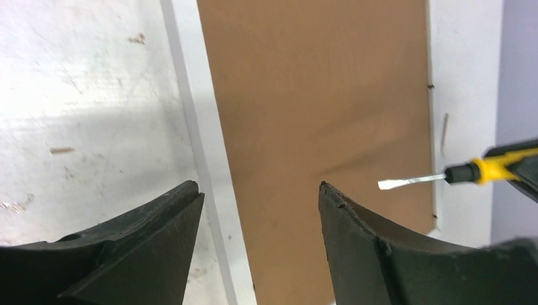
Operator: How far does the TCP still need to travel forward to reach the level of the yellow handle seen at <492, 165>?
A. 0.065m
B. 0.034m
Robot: B
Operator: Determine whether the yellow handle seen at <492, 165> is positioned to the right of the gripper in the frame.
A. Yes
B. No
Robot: A
